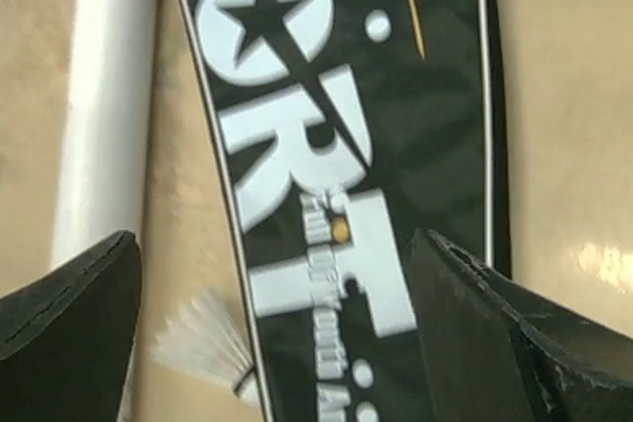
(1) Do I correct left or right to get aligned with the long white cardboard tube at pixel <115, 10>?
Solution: left
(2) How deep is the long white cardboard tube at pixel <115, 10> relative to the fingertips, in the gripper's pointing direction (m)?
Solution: 0.330 m along the approach axis.
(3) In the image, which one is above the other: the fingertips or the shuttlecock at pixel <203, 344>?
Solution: The fingertips appear above the shuttlecock at pixel <203, 344> in the image.
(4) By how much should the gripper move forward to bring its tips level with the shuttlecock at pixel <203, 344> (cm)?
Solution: The shuttlecock at pixel <203, 344> is 9.1 cm ahead.
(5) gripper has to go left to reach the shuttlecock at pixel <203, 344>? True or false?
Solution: true
